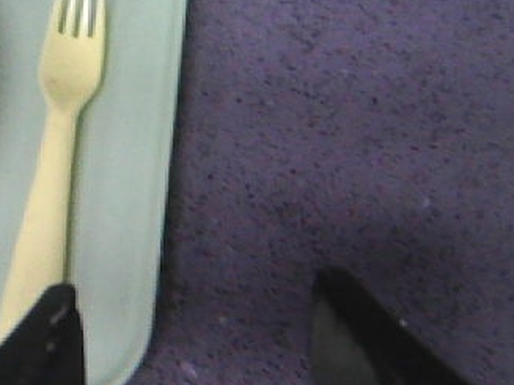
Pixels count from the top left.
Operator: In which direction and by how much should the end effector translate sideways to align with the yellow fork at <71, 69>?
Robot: 0.053 m left
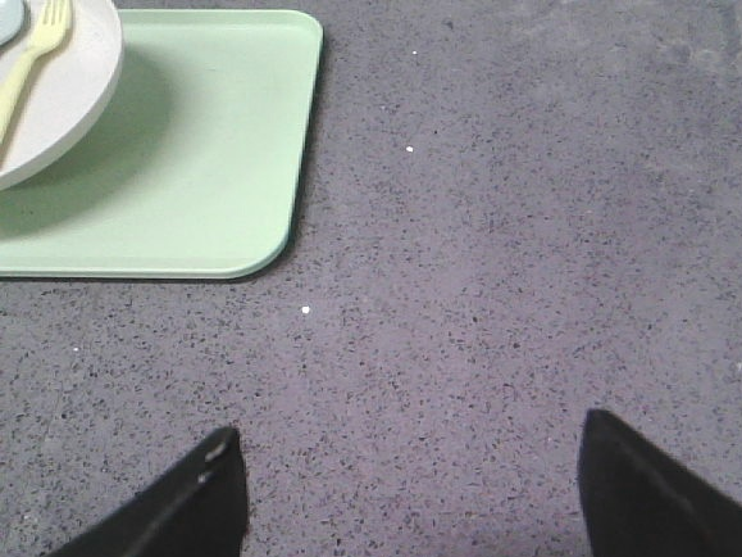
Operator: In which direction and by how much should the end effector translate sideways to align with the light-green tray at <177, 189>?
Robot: 0.152 m left
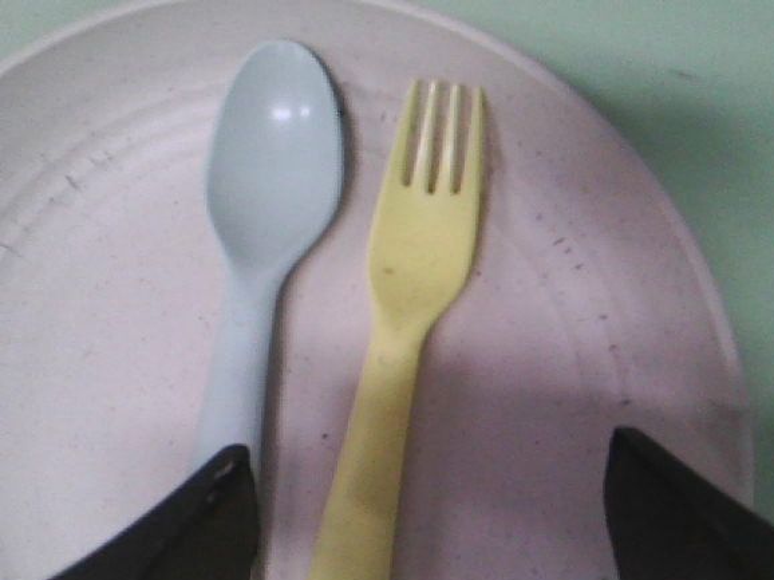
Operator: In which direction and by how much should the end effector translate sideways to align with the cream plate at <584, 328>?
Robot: 0.035 m right
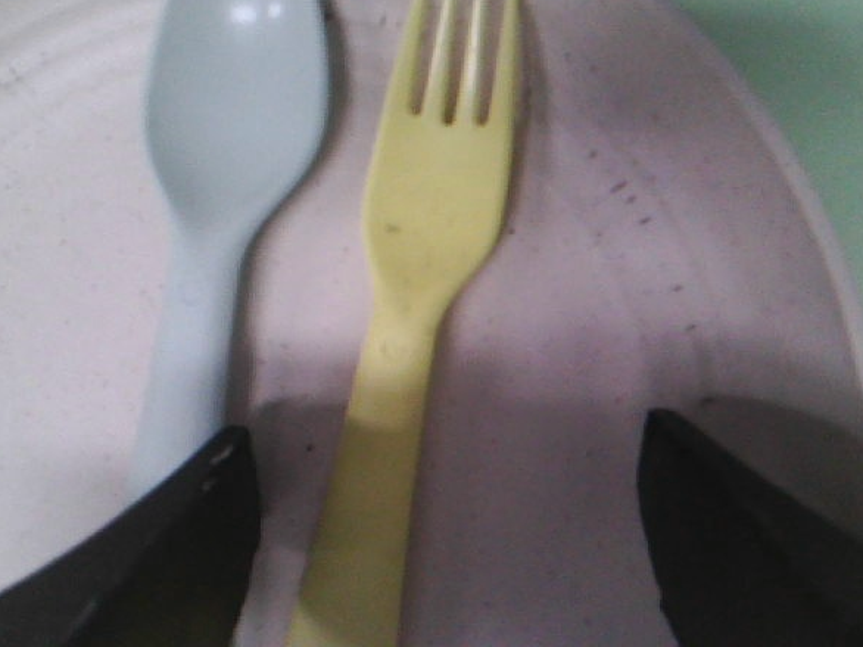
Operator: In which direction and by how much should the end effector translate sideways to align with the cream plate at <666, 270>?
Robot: 0.038 m right
